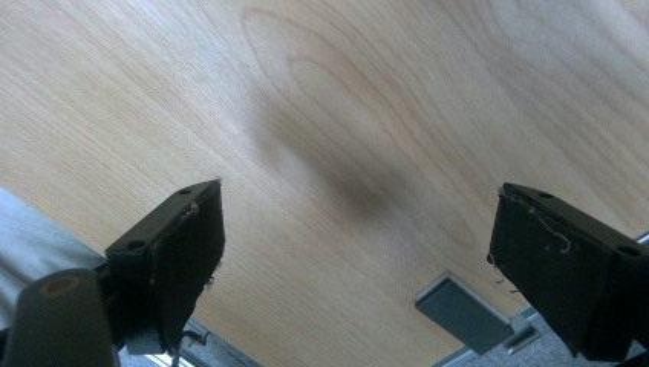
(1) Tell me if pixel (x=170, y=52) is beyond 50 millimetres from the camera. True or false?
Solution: True.
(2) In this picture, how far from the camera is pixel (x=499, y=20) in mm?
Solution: 108
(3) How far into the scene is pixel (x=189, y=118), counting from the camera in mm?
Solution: 126
